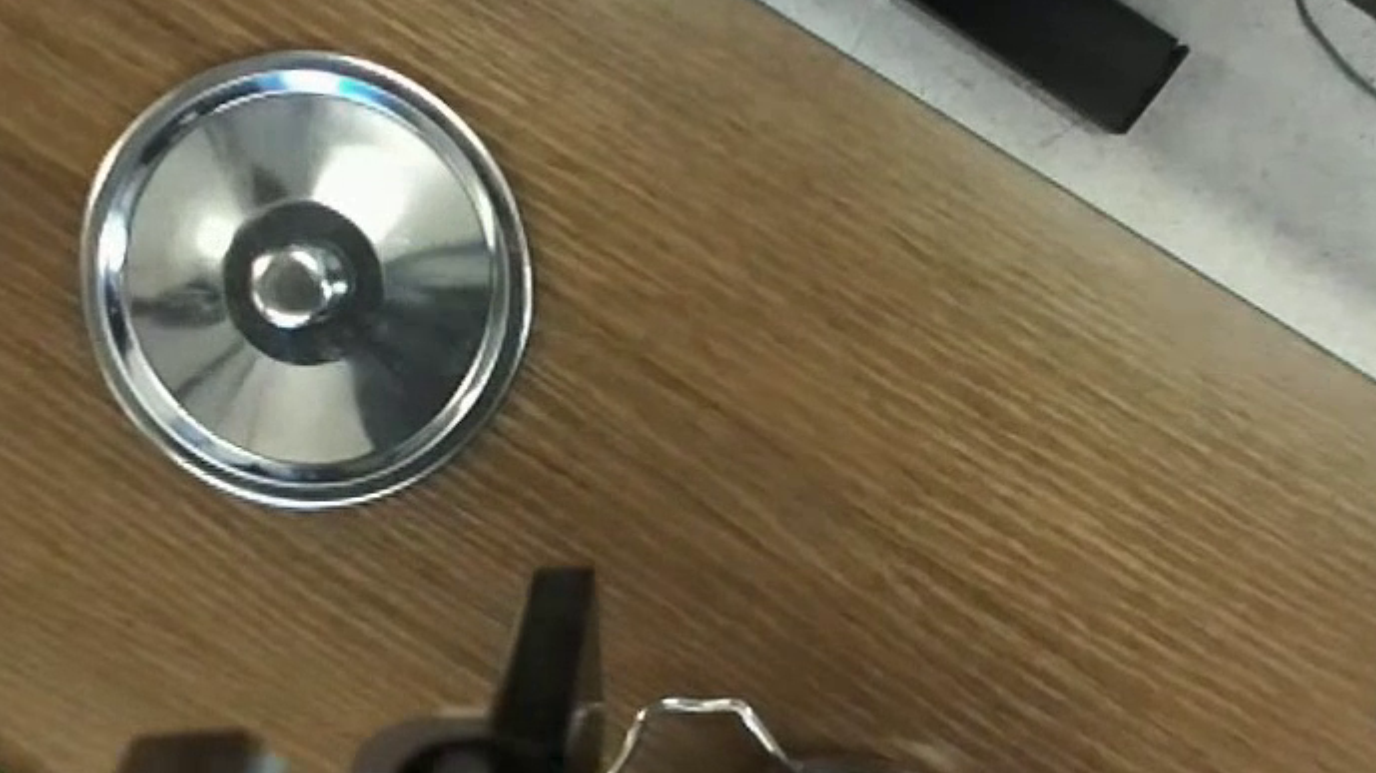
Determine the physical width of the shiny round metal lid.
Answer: 9.6cm
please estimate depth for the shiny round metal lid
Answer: 31.5cm
